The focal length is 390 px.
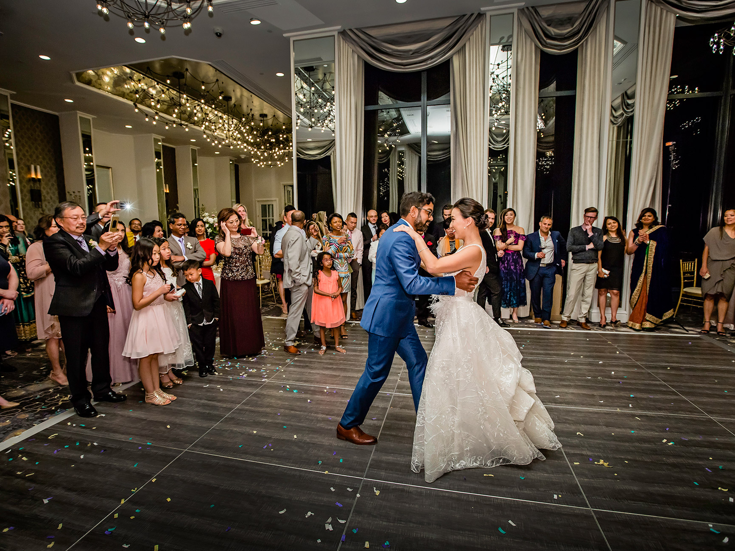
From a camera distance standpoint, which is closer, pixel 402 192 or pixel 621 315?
pixel 621 315

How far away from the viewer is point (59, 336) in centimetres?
390

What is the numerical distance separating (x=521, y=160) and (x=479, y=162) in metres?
0.64

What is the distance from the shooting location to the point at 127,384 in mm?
3761

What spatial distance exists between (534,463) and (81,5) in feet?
24.9

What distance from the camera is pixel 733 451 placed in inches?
98.7

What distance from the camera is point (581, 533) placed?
1.85m

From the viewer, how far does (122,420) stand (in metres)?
3.01

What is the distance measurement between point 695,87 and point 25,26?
11037mm

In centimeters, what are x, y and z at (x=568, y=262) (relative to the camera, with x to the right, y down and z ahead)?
(306, -20, 591)

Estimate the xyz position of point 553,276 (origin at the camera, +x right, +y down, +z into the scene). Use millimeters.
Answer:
(2741, 13, 5699)

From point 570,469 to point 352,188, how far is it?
5319 millimetres

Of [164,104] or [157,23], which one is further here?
[164,104]

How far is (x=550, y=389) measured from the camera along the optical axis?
11.4 ft

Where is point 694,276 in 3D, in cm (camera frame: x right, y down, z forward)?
(536, 1, 633)

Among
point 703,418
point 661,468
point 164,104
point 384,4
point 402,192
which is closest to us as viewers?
point 661,468

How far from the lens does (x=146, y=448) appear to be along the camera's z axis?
2614 mm

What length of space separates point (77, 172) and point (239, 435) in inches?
429

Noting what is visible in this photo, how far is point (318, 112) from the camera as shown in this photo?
6667mm

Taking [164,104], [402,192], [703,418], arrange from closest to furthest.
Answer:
[703,418] < [402,192] < [164,104]

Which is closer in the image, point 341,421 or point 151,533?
point 151,533

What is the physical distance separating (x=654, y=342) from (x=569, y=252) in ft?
5.42

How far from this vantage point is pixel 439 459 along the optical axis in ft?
7.29
